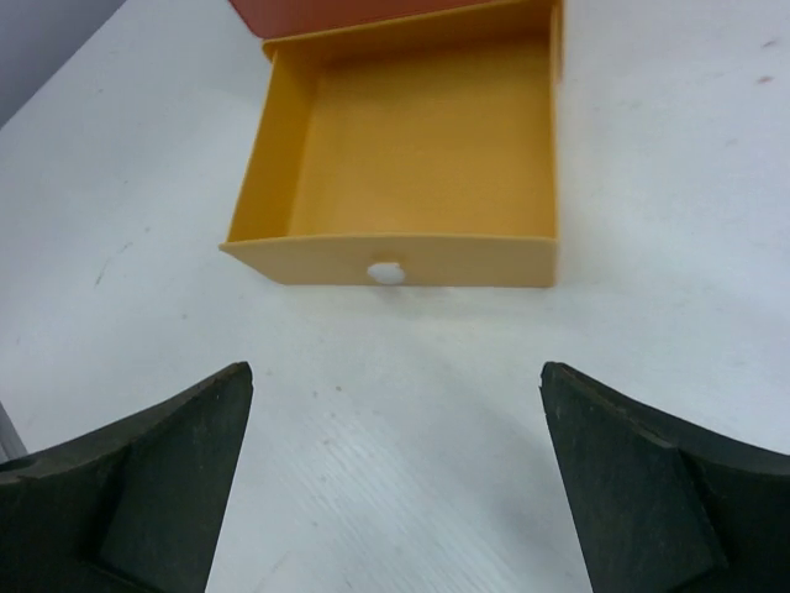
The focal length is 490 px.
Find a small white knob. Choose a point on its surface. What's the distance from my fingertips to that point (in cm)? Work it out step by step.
Where the fingertips would meet: pixel (394, 376), depth ≈ 14.9 cm
Small white knob: pixel (388, 272), depth ≈ 27.6 cm
Forward = object depth - fingertip depth = 27.6 - 14.9 = 12.7 cm
Right of the fingertips ≈ -0.5 cm
Down from the fingertips ≈ -3.9 cm
Distance = √(forward² + right² + down²) = √(12.7² + (-0.5)² + (-3.9)²) = 13.3 cm
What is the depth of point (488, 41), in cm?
33.1
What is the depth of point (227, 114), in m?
0.41
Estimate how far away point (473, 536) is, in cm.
24.2
